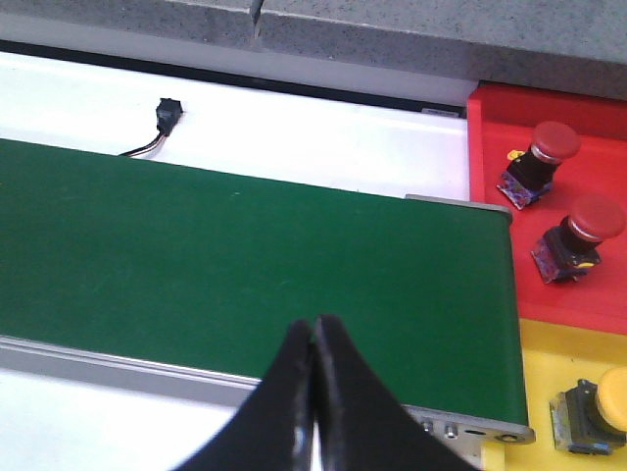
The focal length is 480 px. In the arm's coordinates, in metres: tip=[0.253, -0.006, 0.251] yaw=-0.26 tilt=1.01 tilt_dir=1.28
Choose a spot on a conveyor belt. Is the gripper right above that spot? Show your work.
Conveyor belt: at (246, 266)
Where the gripper would land: below the picture
Gap right in the picture ≈ -0.041 m
Gap up in the picture ≈ 0.127 m
Picture right, in the arm's axes = (cos(yaw), sin(yaw)) = (cos(-0.26), sin(-0.26)) = (0.966, -0.257)
Picture up, in the arm's axes = (-sin(yaw), cos(yaw)) = (0.257, 0.966)
Move = gap right × picture right + gap up × picture up = -0.041 × (0.966, -0.257) + 0.127 × (0.257, 0.966) = (-0.007, 0.133) m
Target = tip + move = (0.253, -0.006) + (-0.007, 0.133) = (0.246, 0.127) m
Length of the move = √((-0.007)² + 0.133²) = 0.133 m
Lined up (within 0.02 m)? 0.133 ≥ 0.02, so no
